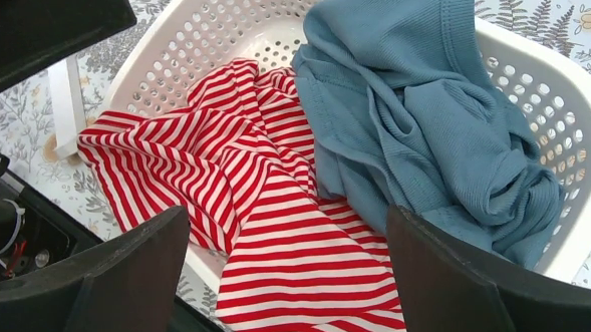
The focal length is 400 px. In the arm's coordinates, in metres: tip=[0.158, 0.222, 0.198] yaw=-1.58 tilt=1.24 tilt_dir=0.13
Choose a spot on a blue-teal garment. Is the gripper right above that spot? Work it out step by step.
Blue-teal garment: pixel (415, 130)
Spot straight below the gripper: (352, 250)
Error right in the image ≈ 0.044 m
Error up in the image ≈ 0.070 m
Image right, in the arm's axes = (cos(yaw), sin(yaw)) = (cos(-1.58), sin(-1.58)) = (-0.009, -1.000)
Image up, in the arm's axes = (-sin(yaw), cos(yaw)) = (1.000, -0.009)
Move = error right · image right + error up · image up = 0.044 · (-0.009, -1.000) + 0.070 · (1.000, -0.009) = (0.070, -0.045) m
Target = tip + move = (0.158, 0.222) + (0.070, -0.045) = (0.228, 0.177) m
Length of the move = √(0.070² + (-0.045)²) = 0.083 m
Lined up (within 0.02 m)? 0.083 ≥ 0.02, so no
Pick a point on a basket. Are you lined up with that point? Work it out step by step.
Basket: pixel (244, 7)
Spot straight below the gripper: (352, 250)
Error right in the image ≈ -0.103 m
Error up in the image ≈ 0.242 m
Image right, in the arm's axes = (cos(yaw), sin(yaw)) = (cos(-1.58), sin(-1.58)) = (-0.009, -1.000)
Image up, in the arm's axes = (-sin(yaw), cos(yaw)) = (1.000, -0.009)
Move = error right · image right + error up · image up = -0.103 · (-0.009, -1.000) + 0.242 · (1.000, -0.009) = (0.243, 0.101) m
Target = tip + move = (0.158, 0.222) + (0.243, 0.101) = (0.401, 0.323) m
Length of the move = √(0.243² + 0.101²) = 0.263 m
Lined up (within 0.02 m)? 0.263 ≥ 0.02, so no
